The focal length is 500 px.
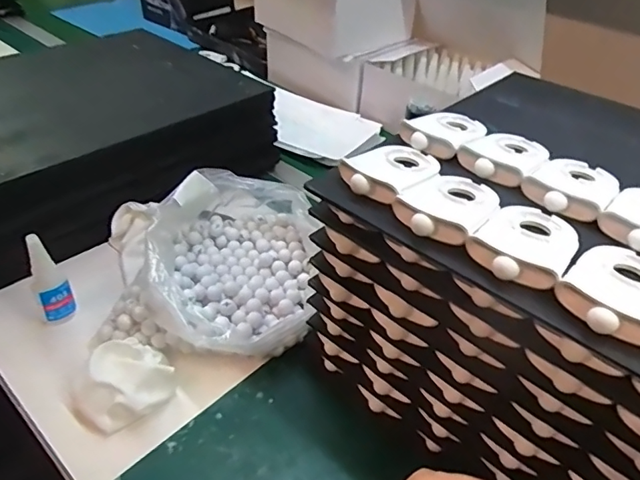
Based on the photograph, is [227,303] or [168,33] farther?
[168,33]

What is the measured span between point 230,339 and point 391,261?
188mm

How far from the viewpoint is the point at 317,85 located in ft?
4.10

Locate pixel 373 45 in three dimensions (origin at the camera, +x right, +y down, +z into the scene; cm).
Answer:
(9.9, -35.8, 92.7)

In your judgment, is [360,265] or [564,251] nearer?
[564,251]

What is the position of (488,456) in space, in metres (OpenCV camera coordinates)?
(0.133, 0.171, 0.399)

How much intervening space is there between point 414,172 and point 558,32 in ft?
4.83

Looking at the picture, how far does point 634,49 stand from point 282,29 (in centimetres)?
115.2

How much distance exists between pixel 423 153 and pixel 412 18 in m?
0.62

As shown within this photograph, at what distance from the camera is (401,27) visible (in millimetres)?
934

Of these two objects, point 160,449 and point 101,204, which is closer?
point 160,449

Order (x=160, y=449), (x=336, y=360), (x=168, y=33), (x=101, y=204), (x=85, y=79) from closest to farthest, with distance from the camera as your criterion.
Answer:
1. (x=160, y=449)
2. (x=336, y=360)
3. (x=101, y=204)
4. (x=85, y=79)
5. (x=168, y=33)

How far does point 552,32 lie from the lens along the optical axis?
1571 mm

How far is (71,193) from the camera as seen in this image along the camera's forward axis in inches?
22.97

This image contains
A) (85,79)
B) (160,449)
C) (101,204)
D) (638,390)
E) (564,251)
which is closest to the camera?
(638,390)

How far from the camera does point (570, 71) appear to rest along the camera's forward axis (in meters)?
1.65

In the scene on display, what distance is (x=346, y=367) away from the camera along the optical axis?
0.48 m

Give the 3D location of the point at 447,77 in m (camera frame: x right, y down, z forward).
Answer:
(0.232, -0.297, 0.921)

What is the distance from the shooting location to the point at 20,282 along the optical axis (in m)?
0.56

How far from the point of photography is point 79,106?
746 millimetres

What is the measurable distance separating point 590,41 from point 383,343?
5.061 feet

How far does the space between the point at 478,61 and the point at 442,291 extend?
0.69 meters

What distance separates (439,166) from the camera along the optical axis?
0.41 meters
